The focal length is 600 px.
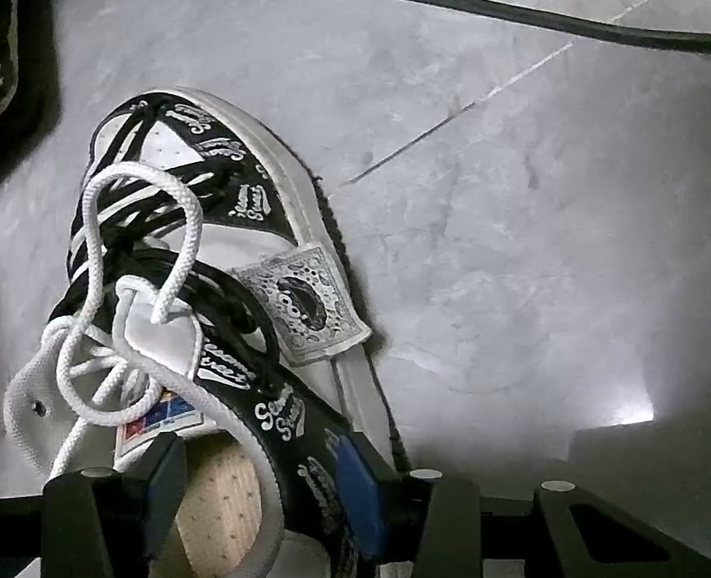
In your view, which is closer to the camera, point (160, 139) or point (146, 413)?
point (146, 413)

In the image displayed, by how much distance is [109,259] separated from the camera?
200 millimetres

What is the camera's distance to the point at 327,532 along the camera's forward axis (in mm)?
152

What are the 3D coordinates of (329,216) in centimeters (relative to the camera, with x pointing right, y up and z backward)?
(-1.2, 3.4, -27.9)

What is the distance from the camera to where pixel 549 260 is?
230mm

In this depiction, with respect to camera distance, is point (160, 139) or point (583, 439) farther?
point (160, 139)

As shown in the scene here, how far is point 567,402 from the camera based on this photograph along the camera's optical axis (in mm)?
213

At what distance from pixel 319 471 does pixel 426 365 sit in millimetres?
88

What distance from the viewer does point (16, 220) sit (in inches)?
15.81

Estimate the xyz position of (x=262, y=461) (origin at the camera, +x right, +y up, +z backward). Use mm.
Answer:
(-24, -46, -155)

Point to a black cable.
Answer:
(503, 10)

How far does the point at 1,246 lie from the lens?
404 millimetres

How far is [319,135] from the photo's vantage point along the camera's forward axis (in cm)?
29.3

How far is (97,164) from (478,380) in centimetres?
20.4

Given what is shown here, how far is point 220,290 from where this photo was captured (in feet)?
0.627

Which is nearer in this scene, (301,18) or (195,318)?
(195,318)

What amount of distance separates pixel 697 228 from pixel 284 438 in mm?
172

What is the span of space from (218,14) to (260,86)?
82 millimetres
